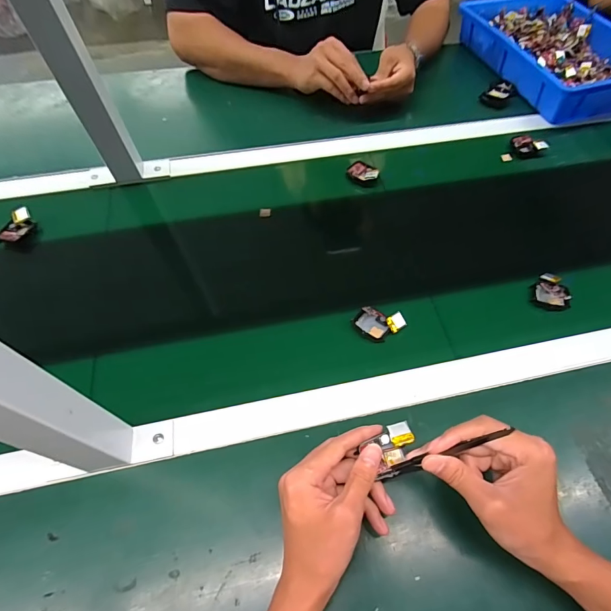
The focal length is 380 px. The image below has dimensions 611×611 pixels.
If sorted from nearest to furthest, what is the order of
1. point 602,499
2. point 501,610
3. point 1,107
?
point 501,610 < point 602,499 < point 1,107

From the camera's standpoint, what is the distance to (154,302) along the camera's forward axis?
2.834 feet

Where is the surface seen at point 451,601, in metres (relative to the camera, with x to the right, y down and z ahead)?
(0.125, 0.255, 0.281)

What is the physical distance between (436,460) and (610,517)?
0.654 ft

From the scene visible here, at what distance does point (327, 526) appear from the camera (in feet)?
0.87

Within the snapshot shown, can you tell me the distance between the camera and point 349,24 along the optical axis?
85.9 cm

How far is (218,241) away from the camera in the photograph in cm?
85.6

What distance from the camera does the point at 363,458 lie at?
306mm

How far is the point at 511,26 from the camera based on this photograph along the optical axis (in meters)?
0.80

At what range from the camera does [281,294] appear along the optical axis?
94.3 centimetres

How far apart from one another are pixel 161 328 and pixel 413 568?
2.396 ft

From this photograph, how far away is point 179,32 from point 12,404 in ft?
2.44

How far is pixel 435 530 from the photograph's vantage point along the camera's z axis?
0.32m

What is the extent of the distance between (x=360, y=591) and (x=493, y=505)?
14.2cm

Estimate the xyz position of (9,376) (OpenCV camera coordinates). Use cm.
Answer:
(-18.7, 4.9, 26.4)

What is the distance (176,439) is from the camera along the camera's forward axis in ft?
1.28

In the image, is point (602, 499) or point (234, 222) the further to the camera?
point (234, 222)

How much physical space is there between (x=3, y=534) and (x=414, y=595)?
371 millimetres

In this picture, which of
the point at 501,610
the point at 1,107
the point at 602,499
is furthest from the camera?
the point at 1,107

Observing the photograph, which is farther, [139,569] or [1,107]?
[1,107]

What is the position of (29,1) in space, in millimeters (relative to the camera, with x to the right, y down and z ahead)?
(-276, -304, 471)

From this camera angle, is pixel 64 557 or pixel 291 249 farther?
pixel 291 249

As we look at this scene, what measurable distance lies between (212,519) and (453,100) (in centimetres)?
82.3
